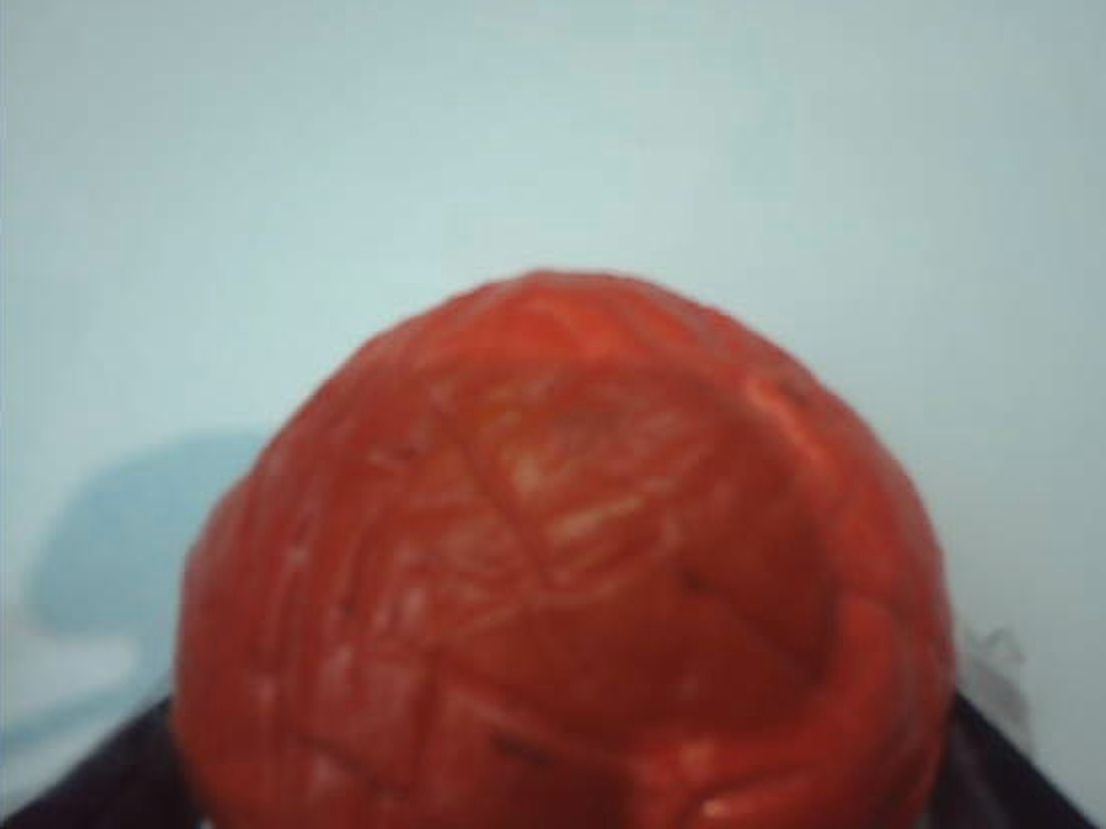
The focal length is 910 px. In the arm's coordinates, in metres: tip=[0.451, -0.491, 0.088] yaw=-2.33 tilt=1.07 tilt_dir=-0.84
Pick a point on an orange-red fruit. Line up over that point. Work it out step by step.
Orange-red fruit: pixel (569, 567)
Where the gripper would land: (562, 714)
Gap right in the image ≈ -0.002 m
Gap up in the image ≈ 0.005 m
Image right, in the arm's axes = (cos(yaw), sin(yaw)) = (cos(-2.33), sin(-2.33)) = (-0.688, -0.725)
Image up, in the arm's axes = (-sin(yaw), cos(yaw)) = (0.725, -0.688)
Move = gap right × image right + gap up × image up = -0.002 × (-0.688, -0.725) + 0.005 × (0.725, -0.688) = (0.005, -0.002) m
New position = tip + move = (0.451, -0.491) + (0.005, -0.002) = (0.456, -0.493) m
Distance to move = √(0.005² + (-0.002)²) = 0.005 m
Already lined up (within 0.02 m)? 0.005 < 0.02, so yes
